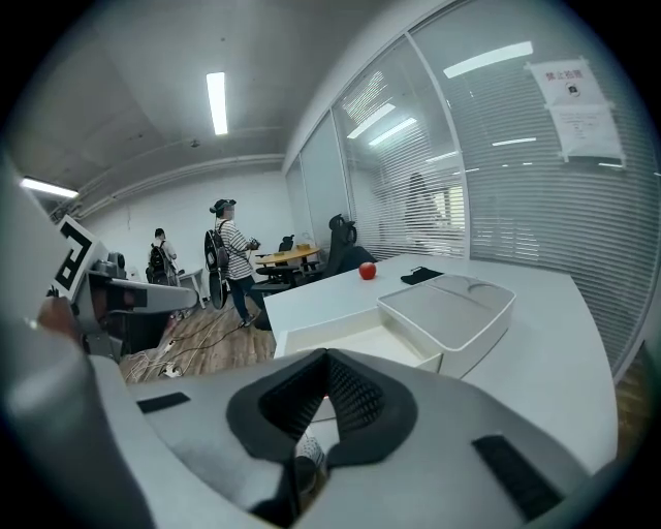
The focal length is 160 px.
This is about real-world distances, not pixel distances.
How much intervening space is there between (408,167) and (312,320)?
107.5 centimetres

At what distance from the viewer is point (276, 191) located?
2905 mm

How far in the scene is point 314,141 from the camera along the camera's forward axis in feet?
5.52

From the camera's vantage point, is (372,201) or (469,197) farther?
(372,201)

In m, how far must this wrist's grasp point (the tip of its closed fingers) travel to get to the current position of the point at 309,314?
0.38

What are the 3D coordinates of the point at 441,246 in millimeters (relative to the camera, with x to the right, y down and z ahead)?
(674, -133, 835)

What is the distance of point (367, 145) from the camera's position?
1.08 meters

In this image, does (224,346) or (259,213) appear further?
(259,213)

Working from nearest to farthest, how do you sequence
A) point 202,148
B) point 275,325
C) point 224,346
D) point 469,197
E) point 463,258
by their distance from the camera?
1. point 275,325
2. point 469,197
3. point 463,258
4. point 224,346
5. point 202,148

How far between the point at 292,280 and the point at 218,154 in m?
3.00

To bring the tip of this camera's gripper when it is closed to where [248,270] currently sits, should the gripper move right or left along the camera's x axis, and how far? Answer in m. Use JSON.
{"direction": "left", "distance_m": 0.903}

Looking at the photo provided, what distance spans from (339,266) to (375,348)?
26.32 inches

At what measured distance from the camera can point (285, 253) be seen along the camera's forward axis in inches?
87.98

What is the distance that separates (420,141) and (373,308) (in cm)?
105.8

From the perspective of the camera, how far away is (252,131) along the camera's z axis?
2066 mm

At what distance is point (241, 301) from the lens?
176.6 centimetres

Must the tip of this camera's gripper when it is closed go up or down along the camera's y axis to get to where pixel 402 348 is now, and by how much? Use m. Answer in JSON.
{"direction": "down", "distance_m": 0.097}

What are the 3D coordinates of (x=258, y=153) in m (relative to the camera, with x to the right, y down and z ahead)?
(-1.436, -2.300, 2.568)

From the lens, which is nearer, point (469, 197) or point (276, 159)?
point (469, 197)

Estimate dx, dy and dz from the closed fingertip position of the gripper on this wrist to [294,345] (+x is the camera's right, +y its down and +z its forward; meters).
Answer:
(-0.068, 0.109, 0.200)

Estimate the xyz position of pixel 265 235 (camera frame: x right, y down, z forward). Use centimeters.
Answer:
(-128.6, -66.3, 296.2)

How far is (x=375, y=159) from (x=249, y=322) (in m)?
2.22

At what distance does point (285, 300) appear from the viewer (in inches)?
23.76

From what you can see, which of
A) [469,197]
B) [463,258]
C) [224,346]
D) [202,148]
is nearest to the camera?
[469,197]

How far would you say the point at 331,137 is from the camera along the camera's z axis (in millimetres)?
1411

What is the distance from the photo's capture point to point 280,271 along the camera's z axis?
1.38 meters

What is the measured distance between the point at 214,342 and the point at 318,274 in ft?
4.75
